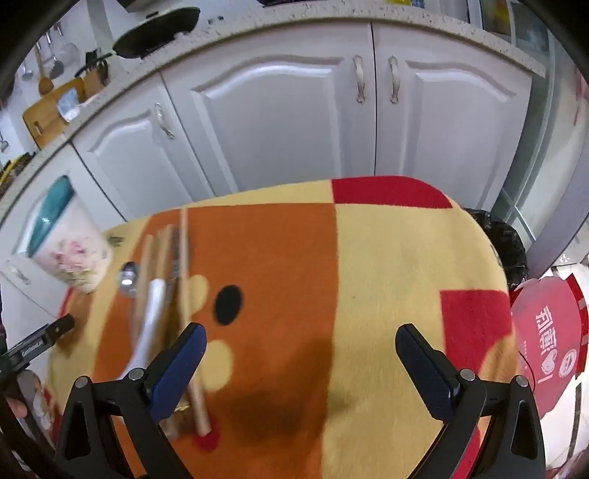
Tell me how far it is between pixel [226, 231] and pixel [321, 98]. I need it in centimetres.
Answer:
37.0 cm.
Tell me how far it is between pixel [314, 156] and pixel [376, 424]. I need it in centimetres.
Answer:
54.6 cm.
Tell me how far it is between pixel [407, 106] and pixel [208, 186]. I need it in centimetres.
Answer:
58.0 cm.
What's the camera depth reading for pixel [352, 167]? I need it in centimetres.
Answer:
53.1 cm.
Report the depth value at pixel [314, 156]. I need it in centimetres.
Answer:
51.7 cm.
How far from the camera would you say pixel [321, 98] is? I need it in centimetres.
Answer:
38.9 cm.
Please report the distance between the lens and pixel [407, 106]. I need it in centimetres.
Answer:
36.6 cm.
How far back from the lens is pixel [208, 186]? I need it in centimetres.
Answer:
62.1 cm.
